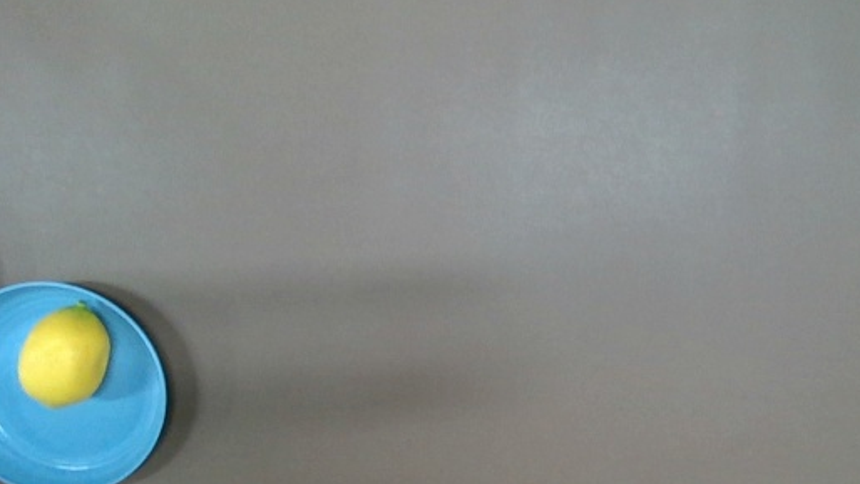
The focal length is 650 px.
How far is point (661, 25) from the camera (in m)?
0.565
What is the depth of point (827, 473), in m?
0.631
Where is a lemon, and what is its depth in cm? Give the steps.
Pixel: (64, 354)
Edge pixels: (44, 317), (85, 399)
Size in the image = √((85 − 44)² + (399 − 317)²) = 92 px
Real size ≈ 7.8 cm
Distance from the camera = focal length × real size ÷ size in the image = 650 × 7.8 ÷ 92 = 55.1 cm
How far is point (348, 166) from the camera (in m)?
0.578
